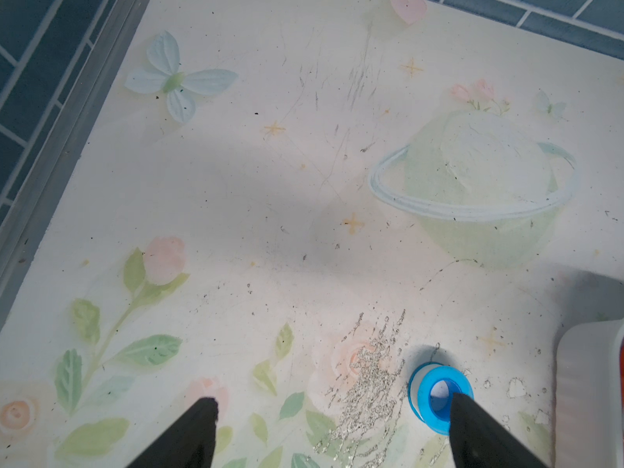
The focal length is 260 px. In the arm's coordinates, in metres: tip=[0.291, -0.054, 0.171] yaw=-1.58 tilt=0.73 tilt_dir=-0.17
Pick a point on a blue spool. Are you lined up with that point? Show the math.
Blue spool: pixel (429, 406)
Going straight down, the gripper lands at: (307, 350)
Gap right in the picture ≈ 0.110 m
Gap up in the picture ≈ -0.045 m
Picture right, in the arm's axes = (cos(yaw), sin(yaw)) = (cos(-1.58), sin(-1.58)) = (-0.009, -1.000)
Picture up, in the arm's axes = (-sin(yaw), cos(yaw)) = (1.000, -0.009)
Move = gap right · picture right + gap up · picture up = 0.110 · (-0.009, -1.000) + (-0.045) · (1.000, -0.009) = (-0.046, -0.110) m
Target = tip + move = (0.291, -0.054) + (-0.046, -0.110) = (0.245, -0.164) m
Distance to move = √((-0.046)² + (-0.110)²) = 0.119 m
Lined up (within 0.02 m)? 0.119 ≥ 0.02, so no
